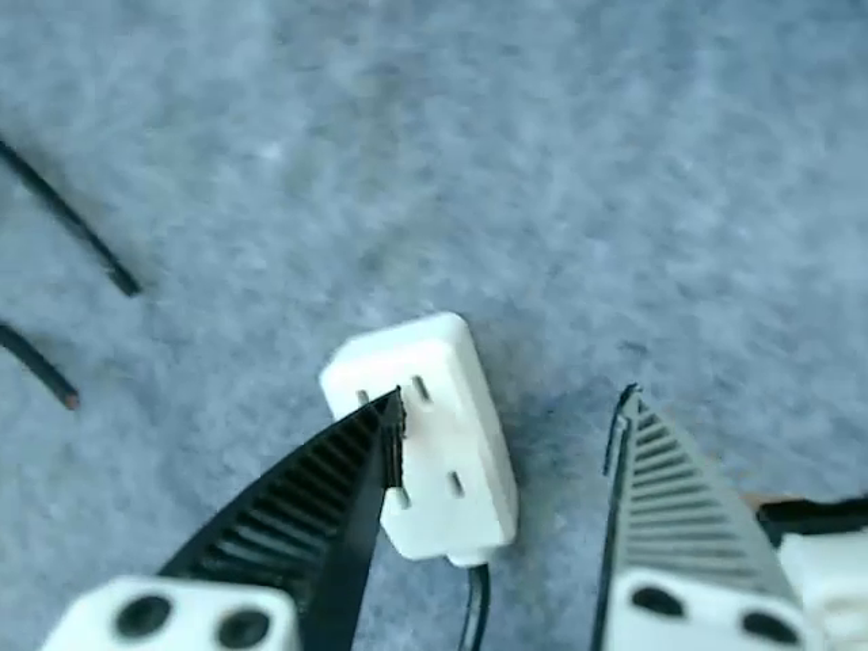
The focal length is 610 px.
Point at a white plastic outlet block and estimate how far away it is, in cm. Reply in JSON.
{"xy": [441, 422], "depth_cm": 12.6}
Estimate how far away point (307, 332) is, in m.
0.141
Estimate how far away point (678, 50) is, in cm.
11.0
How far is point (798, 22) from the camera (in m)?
0.105
